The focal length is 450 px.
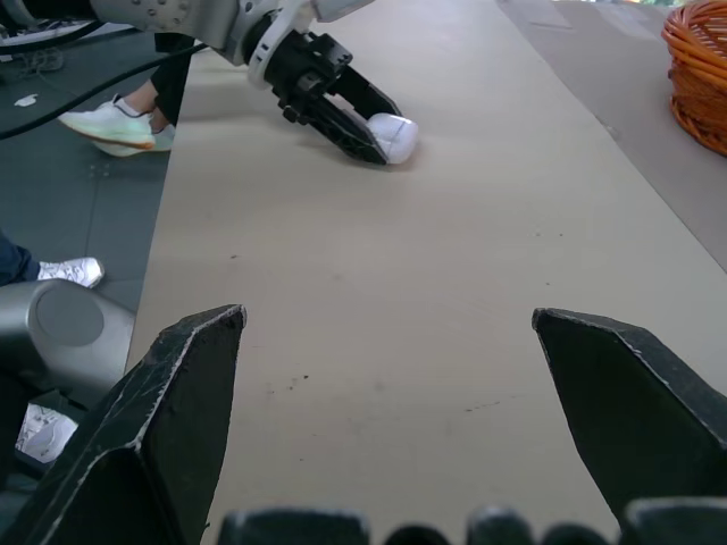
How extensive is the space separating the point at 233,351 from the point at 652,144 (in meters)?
0.437

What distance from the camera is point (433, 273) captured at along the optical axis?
0.891 ft

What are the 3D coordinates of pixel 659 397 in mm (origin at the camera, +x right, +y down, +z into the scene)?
(43, 18, 65)

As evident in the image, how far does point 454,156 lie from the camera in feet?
1.154

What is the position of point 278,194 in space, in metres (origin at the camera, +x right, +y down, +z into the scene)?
(-0.060, -0.055, 0.305)

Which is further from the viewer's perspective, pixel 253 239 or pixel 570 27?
pixel 570 27

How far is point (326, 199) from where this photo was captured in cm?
30.7

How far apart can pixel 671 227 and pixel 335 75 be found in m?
0.270

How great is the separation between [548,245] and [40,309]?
37.0cm

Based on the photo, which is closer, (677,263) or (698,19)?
(677,263)

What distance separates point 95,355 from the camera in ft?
1.133

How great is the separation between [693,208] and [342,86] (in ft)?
0.954

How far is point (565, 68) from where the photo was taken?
48.3 centimetres

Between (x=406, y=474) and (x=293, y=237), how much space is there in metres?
0.153

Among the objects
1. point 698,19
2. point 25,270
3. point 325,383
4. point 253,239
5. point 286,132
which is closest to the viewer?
point 325,383

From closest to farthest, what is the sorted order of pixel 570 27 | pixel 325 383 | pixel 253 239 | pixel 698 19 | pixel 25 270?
1. pixel 325 383
2. pixel 253 239
3. pixel 698 19
4. pixel 570 27
5. pixel 25 270

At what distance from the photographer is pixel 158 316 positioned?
0.233m

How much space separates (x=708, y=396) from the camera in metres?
0.062

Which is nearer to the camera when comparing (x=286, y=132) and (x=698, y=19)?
(x=286, y=132)

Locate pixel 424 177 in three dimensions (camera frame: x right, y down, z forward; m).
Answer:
(0.044, -0.072, 0.332)

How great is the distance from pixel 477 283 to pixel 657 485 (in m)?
0.206

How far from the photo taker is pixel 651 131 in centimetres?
41.3

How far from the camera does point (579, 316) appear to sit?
8.6 centimetres
